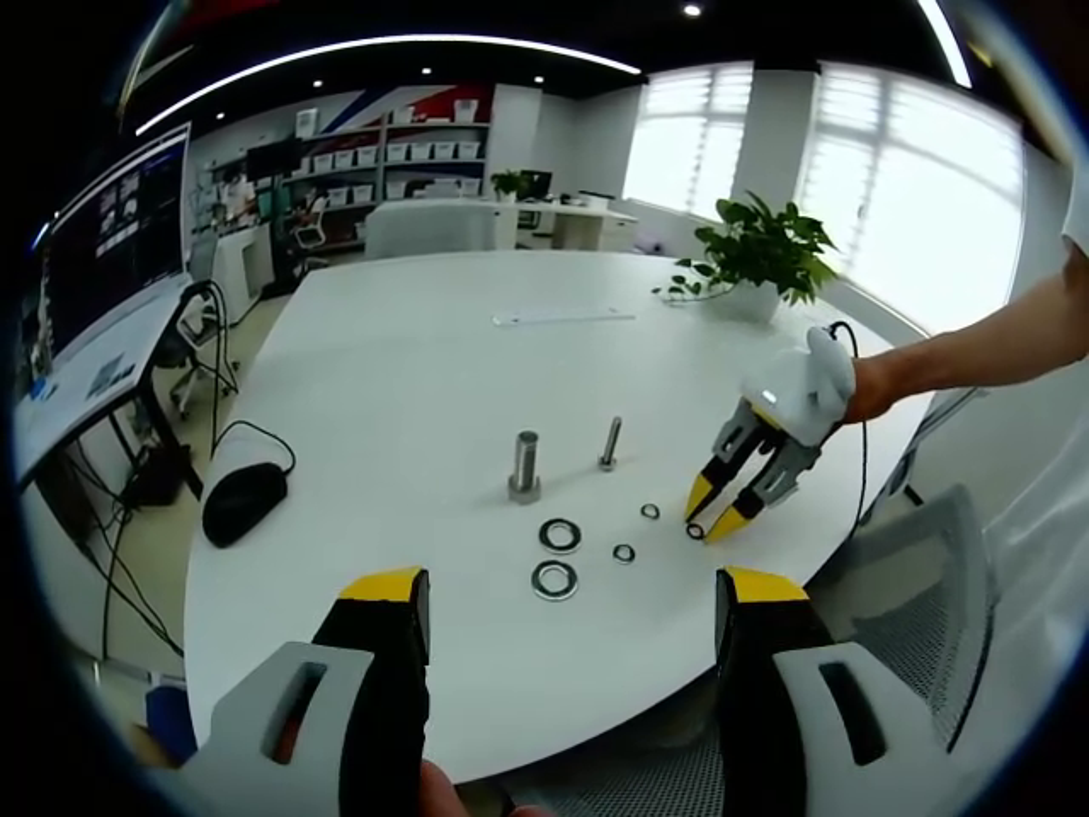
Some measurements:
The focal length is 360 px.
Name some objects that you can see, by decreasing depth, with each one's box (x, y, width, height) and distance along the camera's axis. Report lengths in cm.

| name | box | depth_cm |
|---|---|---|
| green potted plant | [490, 170, 37, 33] | 281.2 |
| green potted plant | [653, 191, 182, 131] | 79.2 |
| large metal bolt | [507, 431, 34, 73] | 31.7 |

